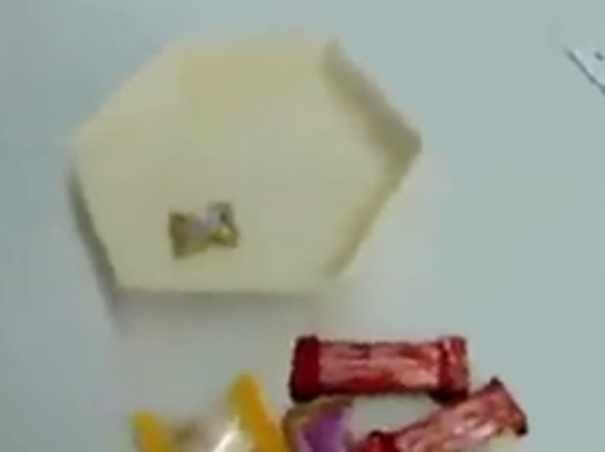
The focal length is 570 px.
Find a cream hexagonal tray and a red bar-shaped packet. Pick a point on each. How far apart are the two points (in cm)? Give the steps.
Cream hexagonal tray: at (271, 129), depth ≈ 38.4 cm
Red bar-shaped packet: at (432, 370), depth ≈ 29.8 cm
Gap across the image ≈ 17.4 cm
Depth gap = 38.4 − 29.8 = 8.6 cm
Total distance = √(gap across the image² + depth gap²) = √(17.4² + 8.6²) = 19.4 cm
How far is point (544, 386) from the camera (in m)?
0.305
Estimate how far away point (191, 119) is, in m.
0.387
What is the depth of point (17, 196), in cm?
35.8
